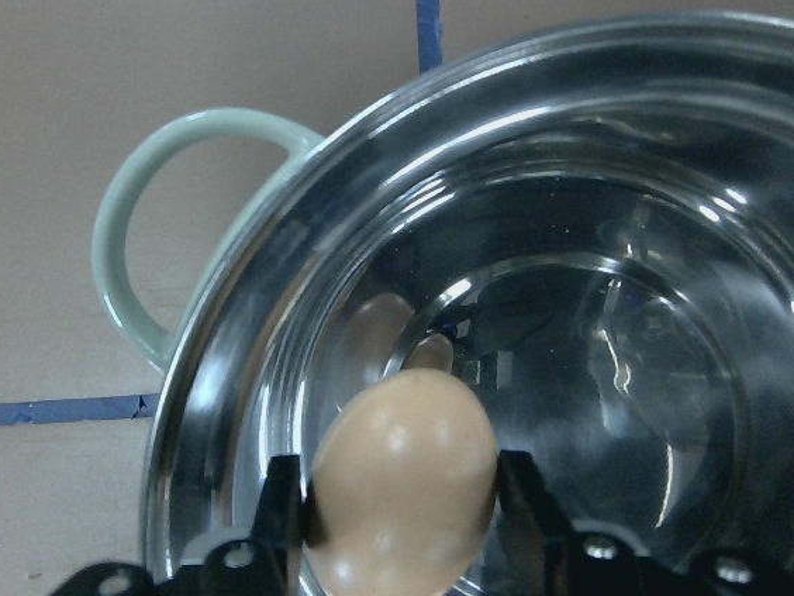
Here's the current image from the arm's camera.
> Fingertips to the egg located at column 404, row 465: how far? A rough figure will do.
2 cm
